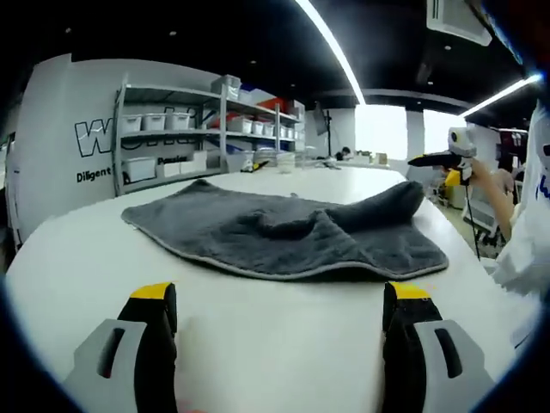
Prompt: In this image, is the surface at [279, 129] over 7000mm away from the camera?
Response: nope

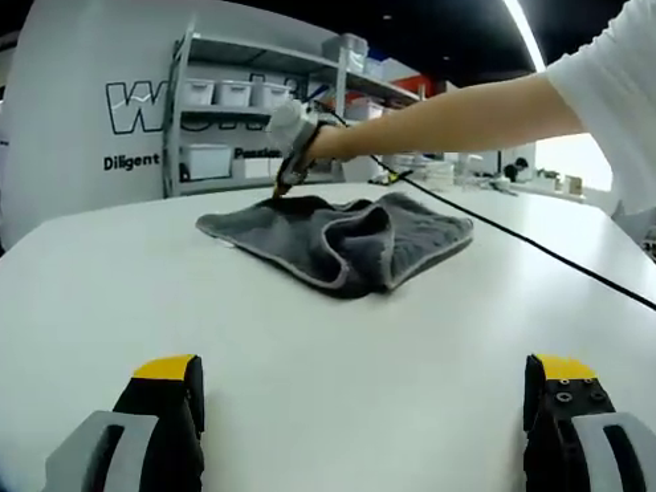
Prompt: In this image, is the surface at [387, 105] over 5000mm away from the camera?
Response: nope

